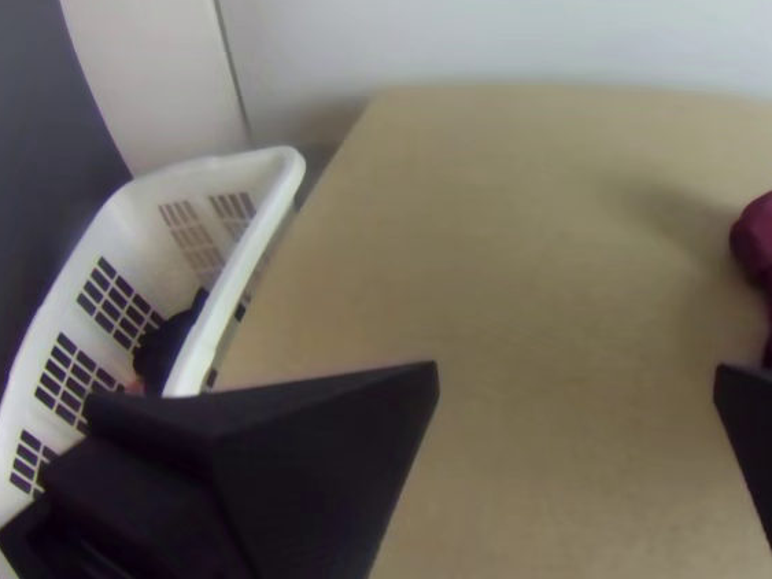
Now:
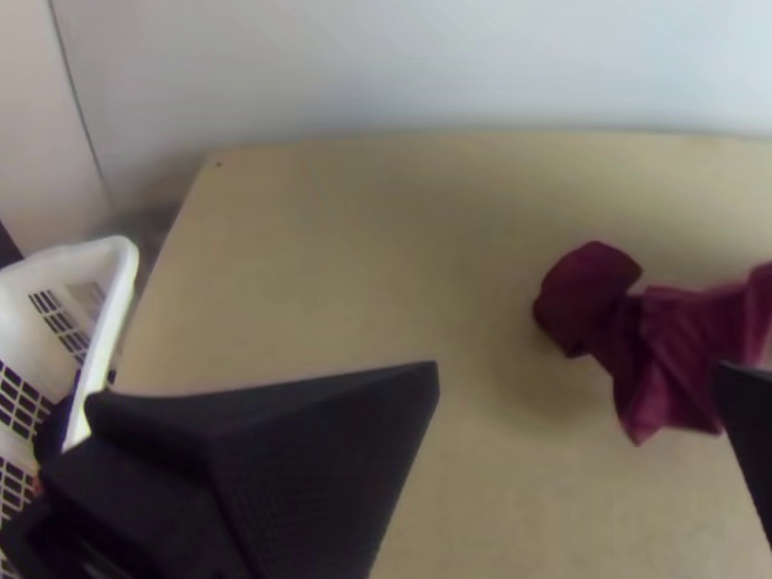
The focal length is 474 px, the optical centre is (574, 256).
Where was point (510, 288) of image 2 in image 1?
[696, 220]
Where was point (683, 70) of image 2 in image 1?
out of view
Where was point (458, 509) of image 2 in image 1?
[643, 412]
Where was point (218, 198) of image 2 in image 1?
[392, 122]
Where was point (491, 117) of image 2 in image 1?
[659, 84]
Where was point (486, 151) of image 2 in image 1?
[663, 106]
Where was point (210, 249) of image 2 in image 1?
[385, 163]
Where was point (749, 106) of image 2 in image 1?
out of view
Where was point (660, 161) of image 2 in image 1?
out of view
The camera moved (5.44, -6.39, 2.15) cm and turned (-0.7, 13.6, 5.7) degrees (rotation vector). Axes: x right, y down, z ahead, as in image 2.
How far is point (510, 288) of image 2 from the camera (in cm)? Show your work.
In image 1: (696, 220)
Lens distortion: small
With the camera's turn undone = (696, 220) rotated by (0.7, -13.6, -5.7) degrees = (577, 209)
Parallax in y = 209 - 288 = -79 px
Pixels from centre = 209 - 256 = -47 px
Depth = (focal length * move down - pixels from centre * move ahead) / parallax = (474 * (-6.39) - (-47) * 2.15) / (-79) = (-3028.86 - (-101.05)) / (-79) = -2927.81 / (-79) = 37.1 cm
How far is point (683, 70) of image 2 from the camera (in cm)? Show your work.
In image 1: out of view, so can't triangulate
Depth: about 59.0 cm
